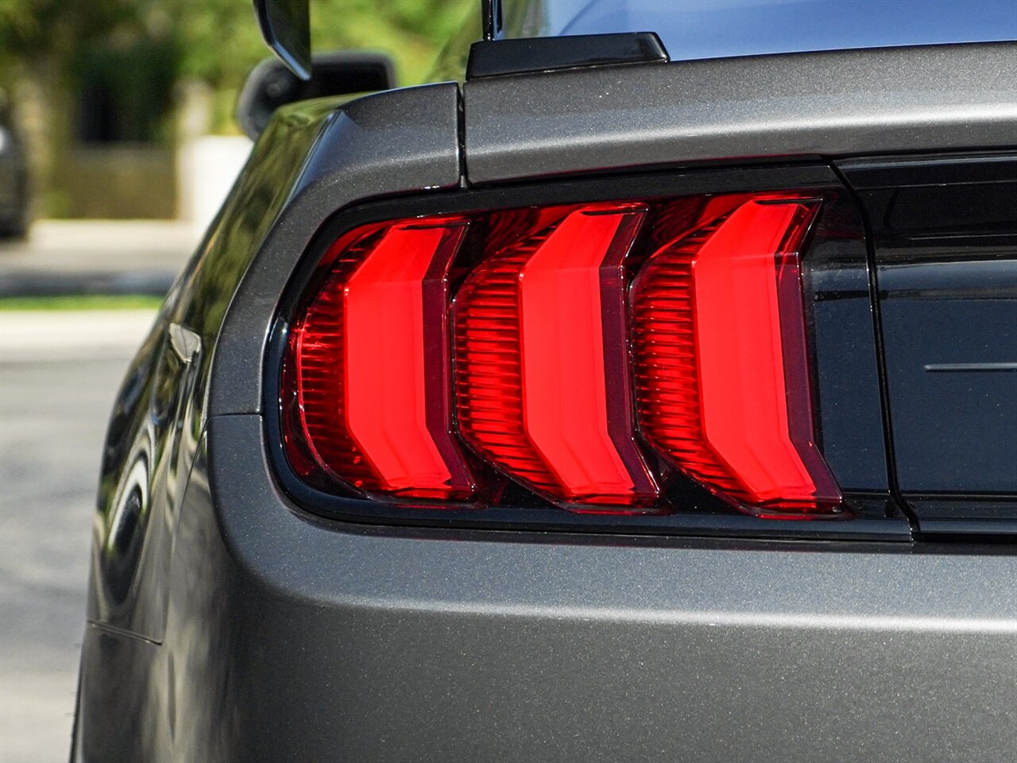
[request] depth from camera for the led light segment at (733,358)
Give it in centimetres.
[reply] Roughly 140.3 cm.
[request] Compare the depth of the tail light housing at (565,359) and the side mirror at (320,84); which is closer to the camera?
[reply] The closer one is the tail light housing.
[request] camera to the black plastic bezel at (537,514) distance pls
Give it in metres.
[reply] Approximately 1.398 m.
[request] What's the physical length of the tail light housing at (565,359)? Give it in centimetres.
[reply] That's around 34.4 cm.
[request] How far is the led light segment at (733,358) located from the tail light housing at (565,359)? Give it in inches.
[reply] 4.3 in or so.
